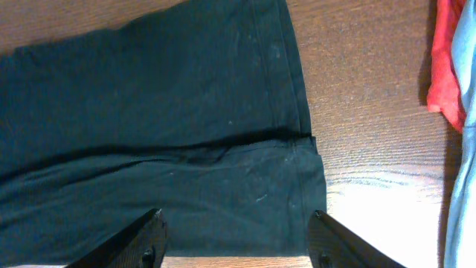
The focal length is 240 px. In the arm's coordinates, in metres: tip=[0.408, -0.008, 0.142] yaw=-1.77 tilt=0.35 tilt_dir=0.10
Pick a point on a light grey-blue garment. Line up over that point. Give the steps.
Light grey-blue garment: pixel (460, 253)
Where the gripper would land: (252, 154)
Gap right in the image ≈ 0.190 m
Gap up in the image ≈ -0.085 m
Image right, in the arm's axes = (cos(yaw), sin(yaw)) = (cos(-1.77), sin(-1.77)) = (-0.198, -0.980)
Image up, in the arm's axes = (-sin(yaw), cos(yaw)) = (0.980, -0.198)
Move = gap right * image right + gap up * image up = 0.190 * (-0.198, -0.980) + (-0.085) * (0.980, -0.198) = (-0.121, -0.169) m
New position = tip + move = (0.408, -0.008) + (-0.121, -0.169) = (0.287, -0.177) m
Distance to move = sqrt((-0.121)^2 + (-0.169)^2) = 0.208 m
Lined up to begin with (within 0.02 m)? 0.208 >= 0.02, so no
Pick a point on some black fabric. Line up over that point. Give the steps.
Black fabric: pixel (156, 120)
Where the gripper would land: (252, 154)
Gap right in the image ≈ -0.100 m
Gap up in the image ≈ 0.033 m
Image right, in the arm's axes = (cos(yaw), sin(yaw)) = (cos(-1.77), sin(-1.77)) = (-0.198, -0.980)
Image up, in the arm's axes = (-sin(yaw), cos(yaw)) = (0.980, -0.198)
Move = gap right * image right + gap up * image up = -0.100 * (-0.198, -0.980) + 0.033 * (0.980, -0.198) = (0.052, 0.091) m
New position = tip + move = (0.408, -0.008) + (0.052, 0.091) = (0.460, 0.083) m
Distance to move = sqrt(0.052^2 + 0.091^2) = 0.105 m
Lined up to begin with (within 0.02 m)? 0.105 >= 0.02, so no
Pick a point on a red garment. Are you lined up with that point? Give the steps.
Red garment: pixel (443, 97)
Where the gripper would land: (252, 154)
Gap right in the image ≈ 0.163 m
Gap up in the image ≈ 0.054 m
Image right, in the arm's axes = (cos(yaw), sin(yaw)) = (cos(-1.77), sin(-1.77)) = (-0.198, -0.980)
Image up, in the arm's axes = (-sin(yaw), cos(yaw)) = (0.980, -0.198)
Move = gap right * image right + gap up * image up = 0.163 * (-0.198, -0.980) + 0.054 * (0.980, -0.198) = (0.021, -0.170) m
New position = tip + move = (0.408, -0.008) + (0.021, -0.170) = (0.429, -0.178) m
Distance to move = sqrt(0.021^2 + (-0.170)^2) = 0.171 m
Lined up (within 0.02 m)? 0.171 >= 0.02, so no
